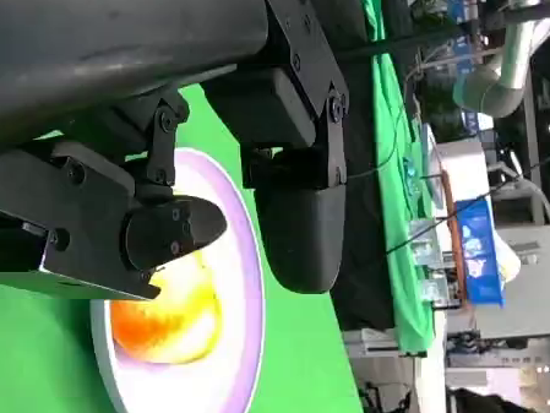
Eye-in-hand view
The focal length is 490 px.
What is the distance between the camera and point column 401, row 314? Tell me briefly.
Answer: 101.3 centimetres or so.
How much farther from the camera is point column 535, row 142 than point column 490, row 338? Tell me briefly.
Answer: Estimated 397.8 centimetres.
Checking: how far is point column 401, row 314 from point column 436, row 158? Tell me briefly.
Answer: Roughly 111.1 centimetres in a straight line.
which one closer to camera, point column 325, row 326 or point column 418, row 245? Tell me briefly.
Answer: Point column 325, row 326 is closer.
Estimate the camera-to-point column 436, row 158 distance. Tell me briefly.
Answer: Roughly 196.1 centimetres.
